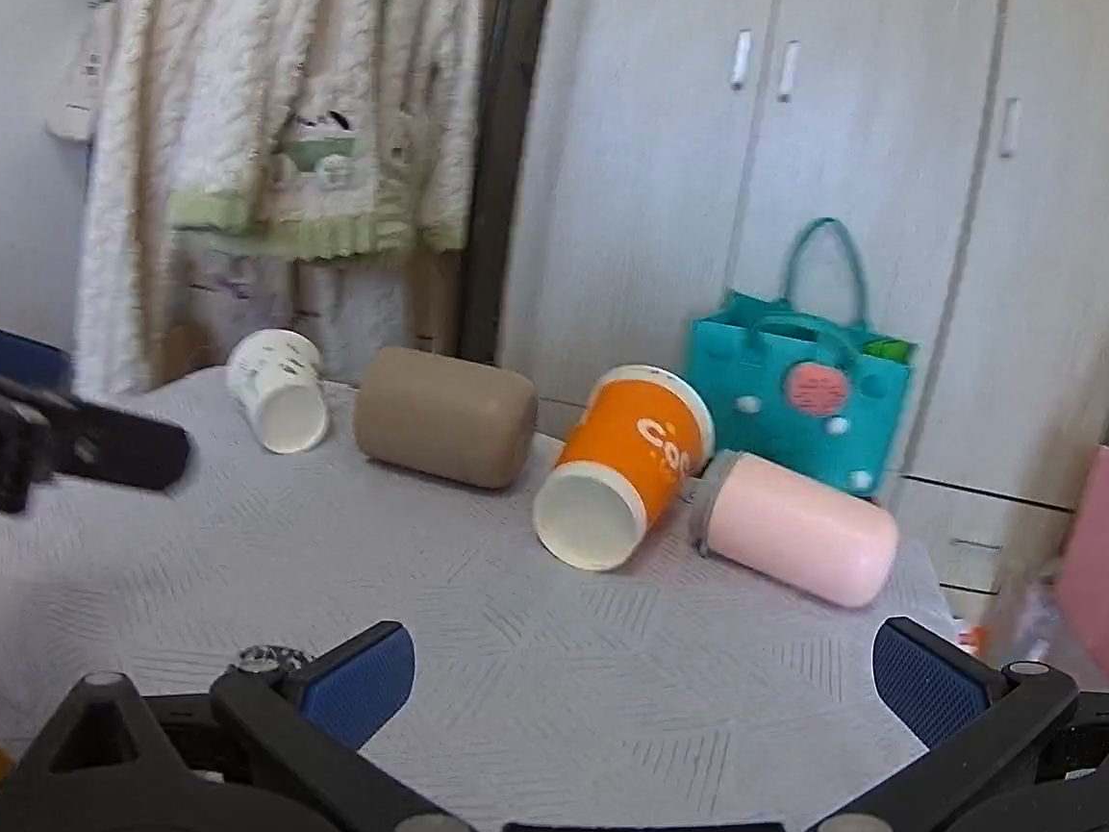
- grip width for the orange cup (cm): 7.0
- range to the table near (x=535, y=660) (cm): 30.7
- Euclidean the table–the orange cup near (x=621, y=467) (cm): 11.6
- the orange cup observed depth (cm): 37.8
